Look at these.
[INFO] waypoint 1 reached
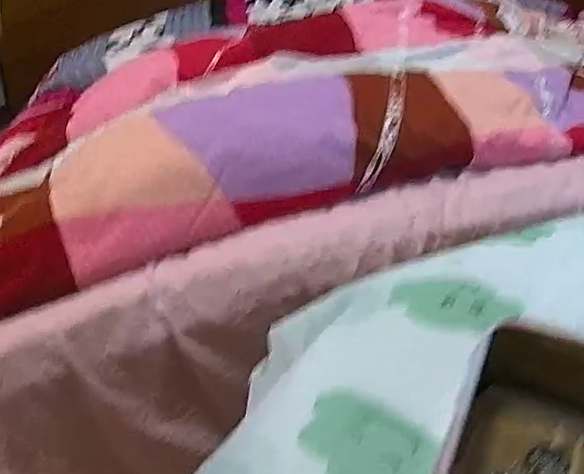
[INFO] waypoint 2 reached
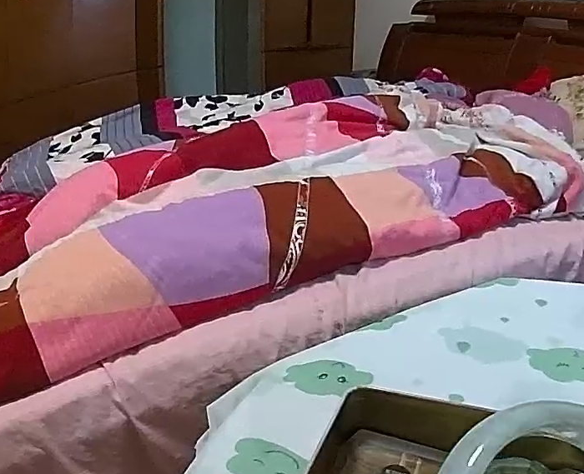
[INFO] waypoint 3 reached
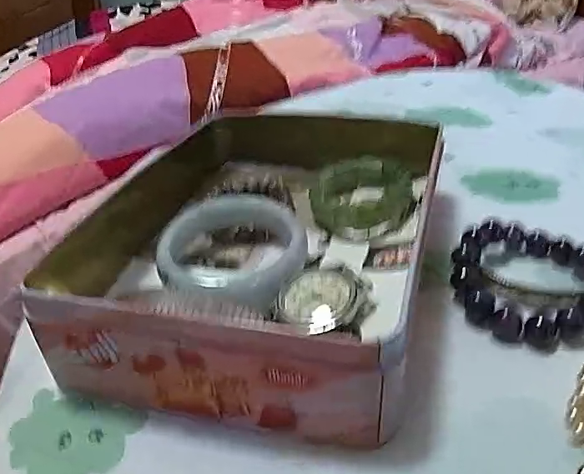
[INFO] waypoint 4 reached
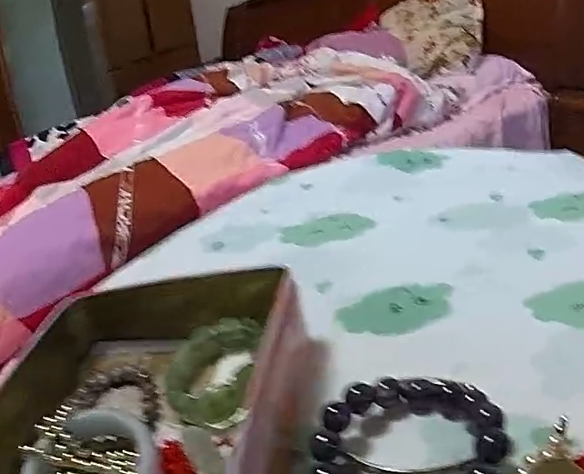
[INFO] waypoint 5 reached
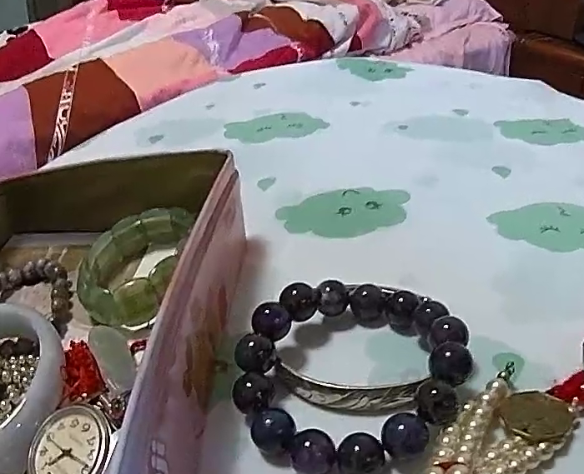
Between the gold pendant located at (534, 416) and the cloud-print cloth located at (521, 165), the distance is 19.0 centimetres.
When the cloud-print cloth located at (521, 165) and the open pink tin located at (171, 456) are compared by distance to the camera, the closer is the open pink tin.
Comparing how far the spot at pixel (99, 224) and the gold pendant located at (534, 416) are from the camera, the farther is the spot at pixel (99, 224).
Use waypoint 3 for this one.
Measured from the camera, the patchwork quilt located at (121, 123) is 77.1 centimetres away.
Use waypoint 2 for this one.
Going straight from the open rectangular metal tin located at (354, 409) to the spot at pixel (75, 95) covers 301.9 centimetres.
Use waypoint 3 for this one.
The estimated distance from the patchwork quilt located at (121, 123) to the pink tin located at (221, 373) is 69.8 centimetres.
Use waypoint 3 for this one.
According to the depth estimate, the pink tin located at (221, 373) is 16.1 centimetres from the camera.
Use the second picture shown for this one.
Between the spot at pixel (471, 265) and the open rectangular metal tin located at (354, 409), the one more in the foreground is the open rectangular metal tin located at (354, 409).
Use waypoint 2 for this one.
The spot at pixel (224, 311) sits 75.9 centimetres from the camera.
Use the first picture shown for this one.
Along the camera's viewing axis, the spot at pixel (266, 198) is 63.1 centimetres out.
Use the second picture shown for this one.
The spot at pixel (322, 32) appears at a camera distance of 330.6 centimetres.
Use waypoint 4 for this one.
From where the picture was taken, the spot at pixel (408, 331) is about 25.8 centimetres away.
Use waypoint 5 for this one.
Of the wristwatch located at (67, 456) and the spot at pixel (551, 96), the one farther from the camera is the spot at pixel (551, 96).
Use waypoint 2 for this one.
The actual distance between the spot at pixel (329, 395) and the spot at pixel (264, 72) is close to 307.7 centimetres.
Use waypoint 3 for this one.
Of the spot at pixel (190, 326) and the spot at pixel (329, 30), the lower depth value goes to the spot at pixel (190, 326).
